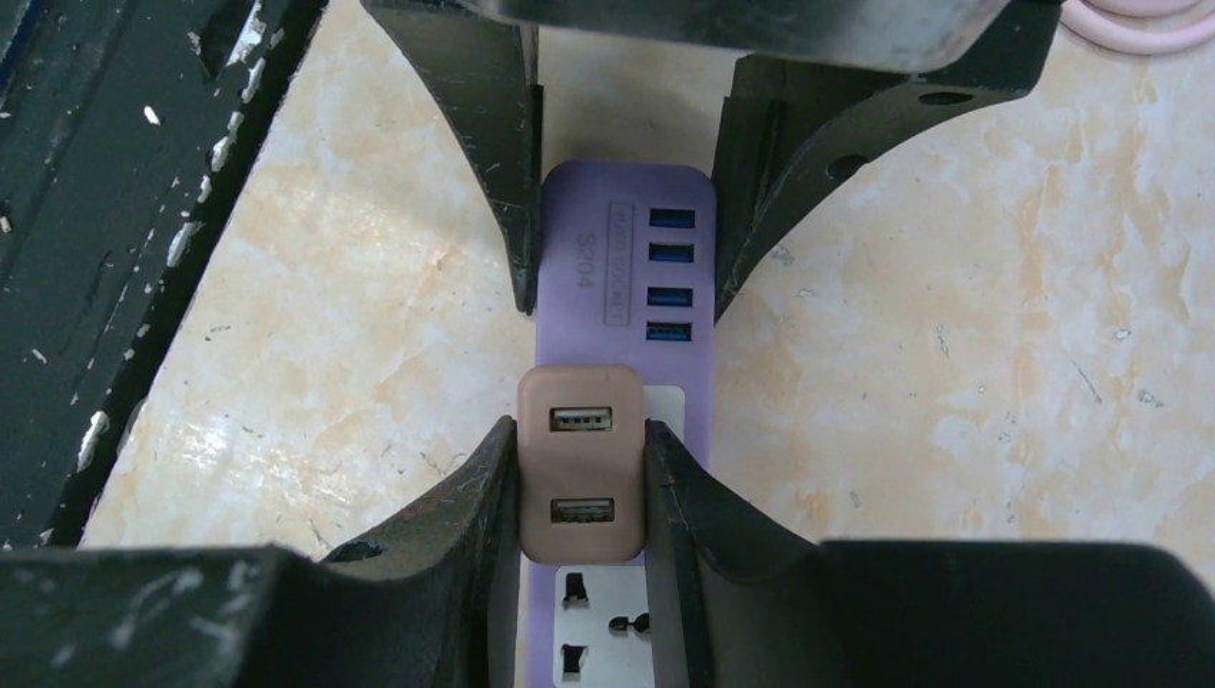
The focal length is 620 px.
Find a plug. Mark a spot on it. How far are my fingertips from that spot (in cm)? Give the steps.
Where the fingertips would meet: at (591, 434), depth ≈ 14.9 cm
Plug: at (579, 400), depth ≈ 12.3 cm
Ahead = object depth − fingertip depth = 12.3 − 14.9 = -2.6 cm
Right of the fingertips ≈ -0.2 cm
Down from the fingertips ≈ -1.0 cm
Total distance = √(ahead² + right² + down²) = √((-2.6)² + (-0.2)² + (-1.0)²) = 2.8 cm
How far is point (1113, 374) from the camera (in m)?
0.218
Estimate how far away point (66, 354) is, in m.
0.181
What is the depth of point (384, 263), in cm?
19.3
